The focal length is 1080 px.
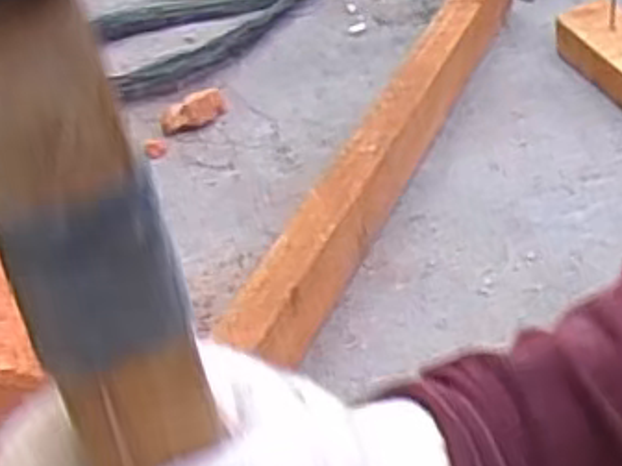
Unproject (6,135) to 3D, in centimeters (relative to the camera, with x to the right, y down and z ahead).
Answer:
(-5.9, -1.9, 21.1)

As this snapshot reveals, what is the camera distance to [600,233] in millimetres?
845

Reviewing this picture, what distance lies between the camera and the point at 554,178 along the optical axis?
0.91 m

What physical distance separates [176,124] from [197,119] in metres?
0.02

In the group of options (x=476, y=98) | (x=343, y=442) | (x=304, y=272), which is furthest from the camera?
(x=476, y=98)

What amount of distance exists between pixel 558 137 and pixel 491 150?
2.42 inches

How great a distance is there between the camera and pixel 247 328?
0.73 meters

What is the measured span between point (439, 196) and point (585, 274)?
0.15 m

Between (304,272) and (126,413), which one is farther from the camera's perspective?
(304,272)

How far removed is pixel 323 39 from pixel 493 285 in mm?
411

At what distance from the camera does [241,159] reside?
3.243ft

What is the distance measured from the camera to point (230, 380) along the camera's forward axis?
0.28 metres

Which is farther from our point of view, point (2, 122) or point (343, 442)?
point (343, 442)

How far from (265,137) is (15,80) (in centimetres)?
80.6

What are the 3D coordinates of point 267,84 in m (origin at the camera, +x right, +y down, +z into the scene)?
(-0.043, -0.149, 1.074)

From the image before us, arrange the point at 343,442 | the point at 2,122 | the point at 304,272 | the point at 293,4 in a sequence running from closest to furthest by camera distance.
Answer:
the point at 2,122
the point at 343,442
the point at 304,272
the point at 293,4

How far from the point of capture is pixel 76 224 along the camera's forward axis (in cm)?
22.2

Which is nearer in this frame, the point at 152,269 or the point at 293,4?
the point at 152,269

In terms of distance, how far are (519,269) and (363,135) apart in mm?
168

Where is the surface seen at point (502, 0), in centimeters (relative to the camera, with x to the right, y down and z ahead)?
(19.3, -23.4, 107.4)

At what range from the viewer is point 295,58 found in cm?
110.8

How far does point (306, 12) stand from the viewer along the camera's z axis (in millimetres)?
1162

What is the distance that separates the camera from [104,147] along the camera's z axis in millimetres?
218
